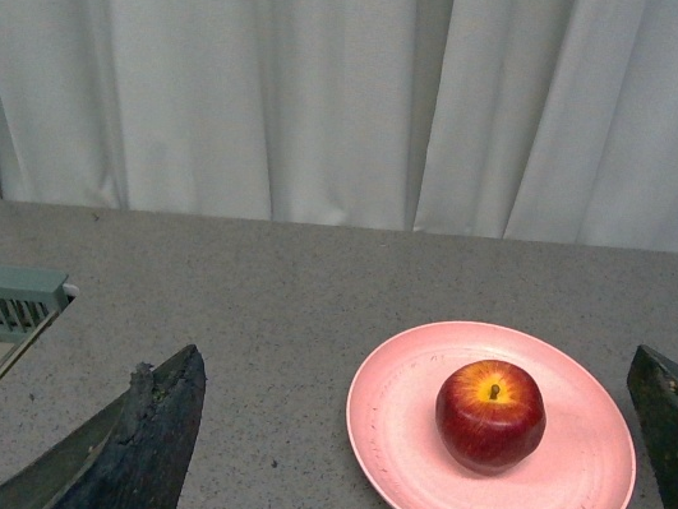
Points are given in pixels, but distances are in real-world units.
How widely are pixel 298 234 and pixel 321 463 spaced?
14.34 inches

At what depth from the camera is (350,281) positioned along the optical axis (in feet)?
2.009

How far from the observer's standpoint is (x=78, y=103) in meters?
0.688

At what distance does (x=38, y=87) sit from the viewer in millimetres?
670

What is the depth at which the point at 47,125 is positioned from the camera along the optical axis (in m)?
0.700

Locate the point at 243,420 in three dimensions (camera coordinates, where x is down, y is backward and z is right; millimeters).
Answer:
(142, -435, -81)

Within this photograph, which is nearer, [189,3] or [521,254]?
[189,3]

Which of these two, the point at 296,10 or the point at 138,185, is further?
the point at 138,185

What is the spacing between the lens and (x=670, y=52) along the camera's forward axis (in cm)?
56.2

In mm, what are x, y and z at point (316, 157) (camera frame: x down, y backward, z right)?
(-129, -685, -30)

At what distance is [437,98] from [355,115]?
0.336 ft

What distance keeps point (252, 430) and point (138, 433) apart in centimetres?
37.4

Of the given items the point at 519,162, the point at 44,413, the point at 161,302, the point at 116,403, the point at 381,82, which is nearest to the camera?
the point at 116,403

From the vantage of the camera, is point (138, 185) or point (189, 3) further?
point (138, 185)

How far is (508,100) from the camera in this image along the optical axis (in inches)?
24.19

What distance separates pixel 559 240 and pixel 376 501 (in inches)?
19.04

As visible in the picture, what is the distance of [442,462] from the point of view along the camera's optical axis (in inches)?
15.45

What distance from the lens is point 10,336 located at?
0.617 m

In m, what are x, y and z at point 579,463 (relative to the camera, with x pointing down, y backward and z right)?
(0.166, -0.388, 0.190)

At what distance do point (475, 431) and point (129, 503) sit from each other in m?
0.320

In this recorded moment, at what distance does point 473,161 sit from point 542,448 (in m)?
0.374

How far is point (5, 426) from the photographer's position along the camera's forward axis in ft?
1.411

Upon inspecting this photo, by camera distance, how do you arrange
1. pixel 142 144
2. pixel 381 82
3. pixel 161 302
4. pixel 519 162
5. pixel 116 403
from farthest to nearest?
pixel 142 144
pixel 519 162
pixel 381 82
pixel 161 302
pixel 116 403
